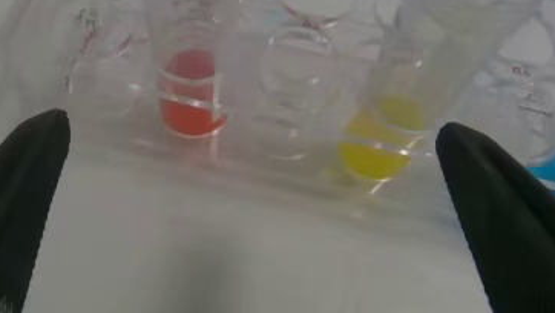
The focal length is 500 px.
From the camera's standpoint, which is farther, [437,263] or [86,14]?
[86,14]

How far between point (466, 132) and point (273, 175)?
0.388ft

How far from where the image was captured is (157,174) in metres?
0.21

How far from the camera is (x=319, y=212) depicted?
21.9cm

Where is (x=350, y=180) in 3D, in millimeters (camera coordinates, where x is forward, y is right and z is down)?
(228, 31, 11)

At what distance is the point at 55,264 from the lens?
191 mm

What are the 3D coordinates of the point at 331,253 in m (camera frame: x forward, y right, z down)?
(0.212, 0.022, 0.041)

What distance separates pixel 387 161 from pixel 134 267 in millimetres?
107

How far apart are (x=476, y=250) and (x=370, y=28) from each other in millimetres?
182

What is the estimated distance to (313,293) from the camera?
20.4cm

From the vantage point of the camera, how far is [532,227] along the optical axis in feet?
0.30

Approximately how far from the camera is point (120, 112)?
0.730 feet

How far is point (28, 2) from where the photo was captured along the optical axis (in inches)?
9.54

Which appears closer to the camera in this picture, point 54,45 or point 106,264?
point 106,264

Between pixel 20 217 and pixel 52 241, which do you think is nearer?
pixel 20 217

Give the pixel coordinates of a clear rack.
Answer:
(328, 204)

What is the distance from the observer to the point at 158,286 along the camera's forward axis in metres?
0.20

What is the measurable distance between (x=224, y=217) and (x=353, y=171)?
0.185 ft
